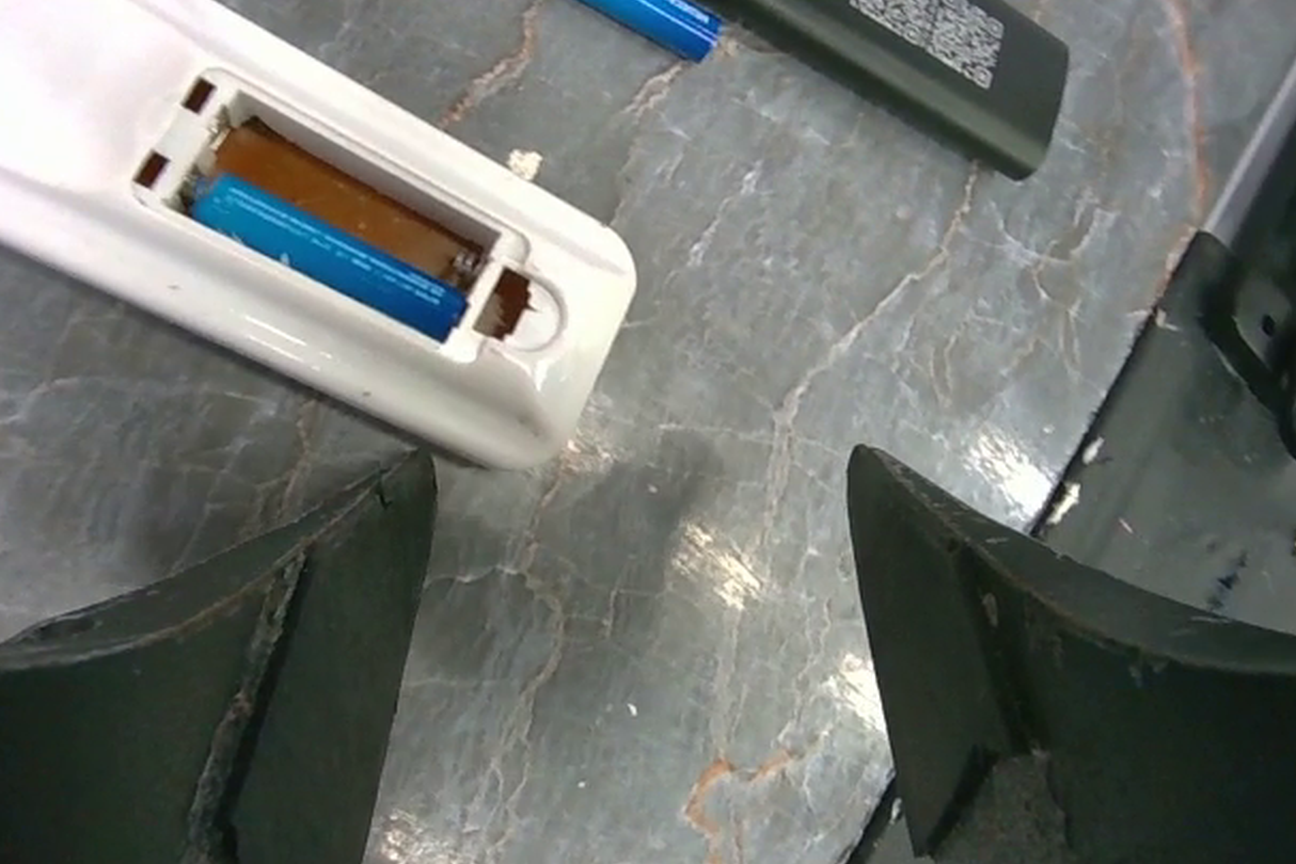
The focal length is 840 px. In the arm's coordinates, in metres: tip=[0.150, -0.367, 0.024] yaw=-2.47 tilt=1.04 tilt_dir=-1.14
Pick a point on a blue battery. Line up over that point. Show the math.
Blue battery: at (231, 205)
Spot straight below the gripper: (600, 475)
Error right in the image ≈ -0.067 m
Error up in the image ≈ 0.041 m
Image right, in the arm's axes = (cos(yaw), sin(yaw)) = (cos(-2.47), sin(-2.47)) = (-0.783, -0.622)
Image up, in the arm's axes = (-sin(yaw), cos(yaw)) = (0.622, -0.783)
Move = error right × image right + error up × image up = -0.067 × (-0.783, -0.622) + 0.041 × (0.622, -0.783) = (0.078, 0.010) m
Target = tip + move = (0.150, -0.367) + (0.078, 0.010) = (0.228, -0.357) m
Length of the move = √(0.078² + 0.010²) = 0.079 m
Already lined up (within 0.02 m)? 0.079 ≥ 0.02, so no
